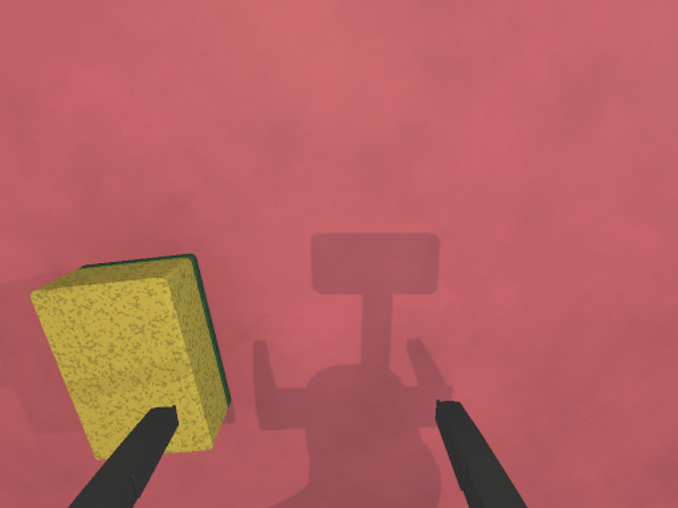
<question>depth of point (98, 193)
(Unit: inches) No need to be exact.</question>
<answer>I'd estimate 7 in.</answer>
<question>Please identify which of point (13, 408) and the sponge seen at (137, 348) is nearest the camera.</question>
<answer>The sponge seen at (137, 348), I think.</answer>
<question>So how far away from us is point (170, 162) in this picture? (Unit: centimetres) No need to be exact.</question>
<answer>It's 18 cm away.</answer>
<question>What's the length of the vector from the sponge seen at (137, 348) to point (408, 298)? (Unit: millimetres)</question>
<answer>Around 136 mm, point to point.</answer>
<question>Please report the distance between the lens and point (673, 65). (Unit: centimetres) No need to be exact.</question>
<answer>Its depth is about 17 cm.</answer>
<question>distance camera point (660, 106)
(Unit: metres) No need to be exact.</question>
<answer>0.17 m from the camera.</answer>
